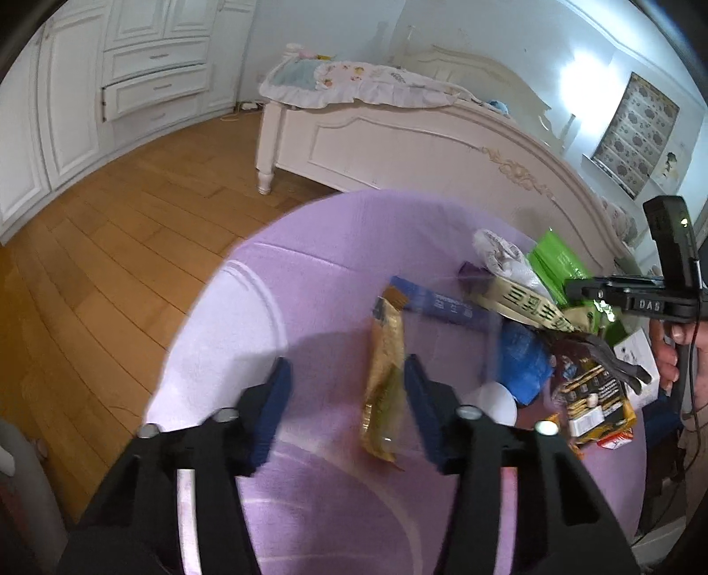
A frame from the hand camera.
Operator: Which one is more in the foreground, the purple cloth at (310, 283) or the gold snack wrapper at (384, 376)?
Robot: The gold snack wrapper.
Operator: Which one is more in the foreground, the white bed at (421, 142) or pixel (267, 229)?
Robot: Pixel (267, 229).
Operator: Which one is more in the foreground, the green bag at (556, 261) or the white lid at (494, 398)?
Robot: The white lid.
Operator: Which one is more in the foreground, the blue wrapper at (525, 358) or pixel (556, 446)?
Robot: Pixel (556, 446).
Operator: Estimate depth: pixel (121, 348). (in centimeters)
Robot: 55.0 centimeters.
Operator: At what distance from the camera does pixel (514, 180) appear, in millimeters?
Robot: 797 millimeters.
